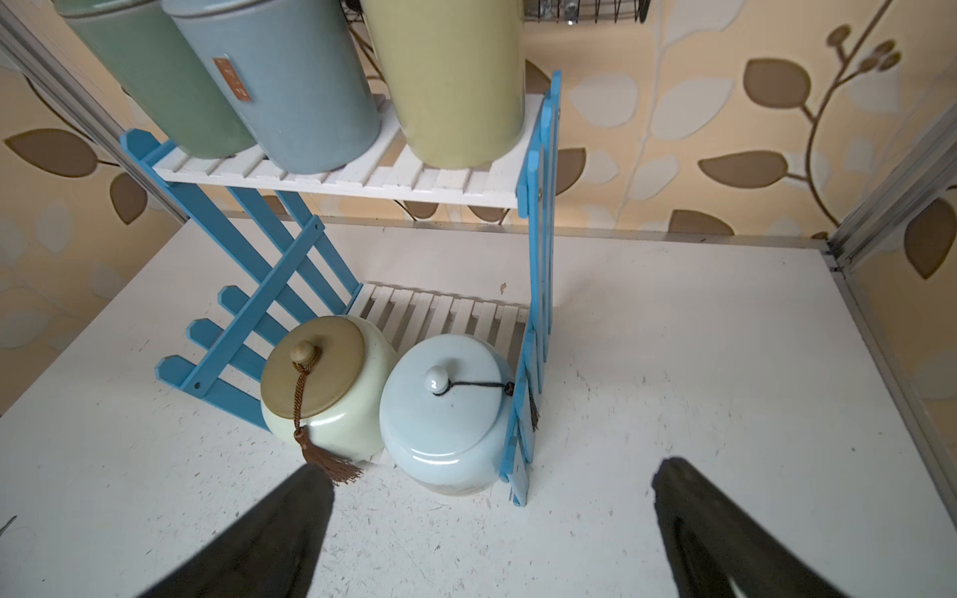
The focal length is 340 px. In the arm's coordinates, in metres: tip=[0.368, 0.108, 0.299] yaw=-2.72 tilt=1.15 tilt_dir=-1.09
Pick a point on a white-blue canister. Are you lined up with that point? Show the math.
White-blue canister: at (274, 48)
Where the gripper would land if lowered straight down: (523, 553)
Gap right in the picture ≈ -0.100 m
Gap up in the picture ≈ 0.166 m
Picture right, in the arm's axes = (cos(yaw), sin(yaw)) = (cos(-2.72), sin(-2.72)) = (-0.912, -0.409)
Picture up, in the arm's axes = (-sin(yaw), cos(yaw)) = (0.409, -0.912)
Move = gap right · picture right + gap up · picture up = -0.100 · (-0.912, -0.409) + 0.166 · (0.409, -0.912) = (0.159, -0.110) m
Goal = tip + move = (0.368, 0.108) + (0.159, -0.110) = (0.527, -0.002) m
Length of the move = √(0.159² + (-0.110)²) = 0.193 m
Lined up (within 0.02 m)? 0.193 ≥ 0.02, so no
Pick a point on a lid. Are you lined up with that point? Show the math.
Lid: at (330, 333)
Where the gripper would land if lowered straight down: (523, 553)
Gap right in the picture ≈ -0.173 m
Gap up in the picture ≈ 0.154 m
Picture right, in the arm's axes = (cos(yaw), sin(yaw)) = (cos(-2.72), sin(-2.72)) = (-0.912, -0.409)
Picture up, in the arm's axes = (-sin(yaw), cos(yaw)) = (0.409, -0.912)
Move = gap right · picture right + gap up · picture up = -0.173 · (-0.912, -0.409) + 0.154 · (0.409, -0.912) = (0.221, -0.070) m
Goal = tip + move = (0.368, 0.108) + (0.221, -0.070) = (0.589, 0.038) m
Length of the move = √(0.221² + (-0.070)²) = 0.232 m
Lined up (within 0.02 m)? 0.232 ≥ 0.02, so no
